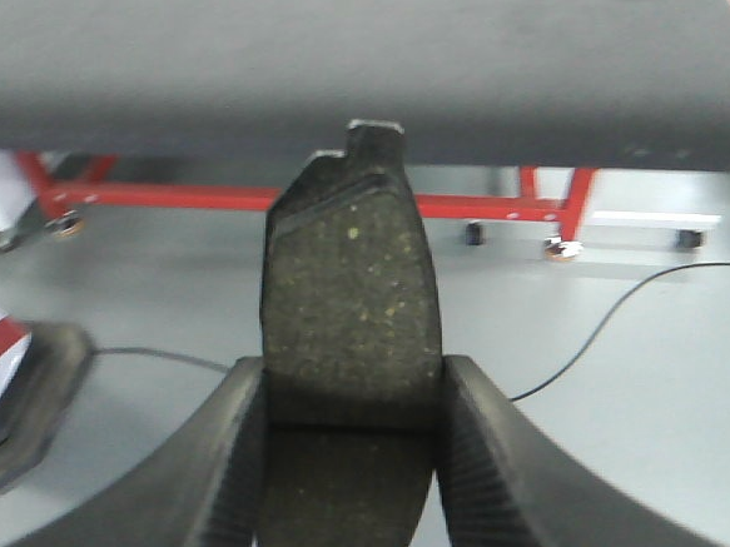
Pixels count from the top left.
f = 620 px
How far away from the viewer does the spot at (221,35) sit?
Roughly 26.9 inches from the viewpoint.
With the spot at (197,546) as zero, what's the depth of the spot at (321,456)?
The spot at (321,456) sits 2.2 inches further back.
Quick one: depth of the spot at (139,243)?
Somewhere near 64.1 inches.
